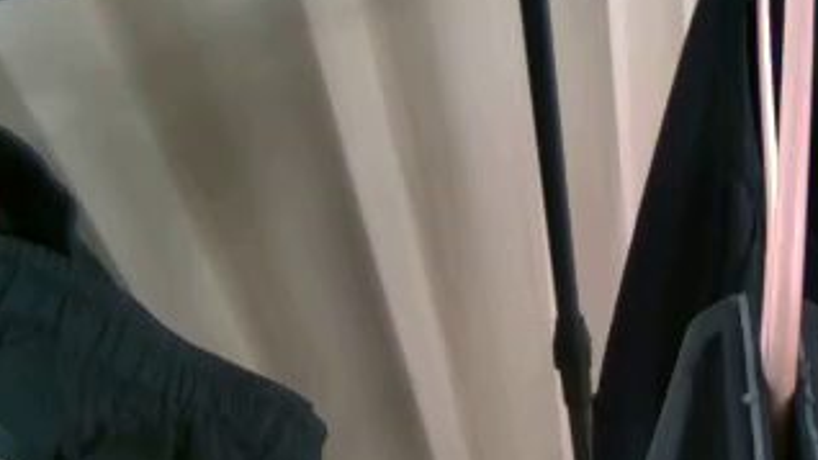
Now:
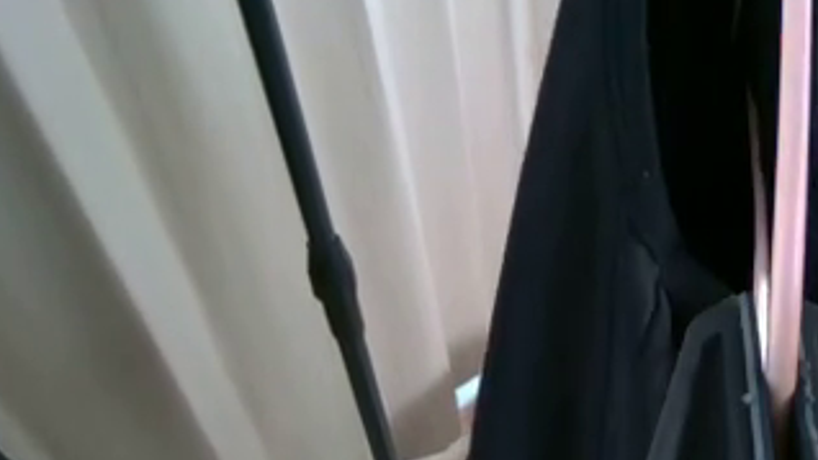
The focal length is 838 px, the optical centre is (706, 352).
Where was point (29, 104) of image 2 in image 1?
[352, 192]
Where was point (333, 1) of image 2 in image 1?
[591, 107]
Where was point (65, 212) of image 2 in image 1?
[363, 280]
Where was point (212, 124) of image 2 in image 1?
[482, 211]
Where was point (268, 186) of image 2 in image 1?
[519, 265]
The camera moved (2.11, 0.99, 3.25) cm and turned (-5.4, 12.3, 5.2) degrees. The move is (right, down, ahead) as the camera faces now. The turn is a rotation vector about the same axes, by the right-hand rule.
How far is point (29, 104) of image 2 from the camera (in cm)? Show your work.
In image 1: (352, 192)
Lens distortion: too large to triangulate
Depth by eye ≈ 61.7 cm
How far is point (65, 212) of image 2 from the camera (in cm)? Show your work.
In image 1: (363, 280)
Lens distortion: too large to triangulate
Depth by eye ≈ 67.6 cm
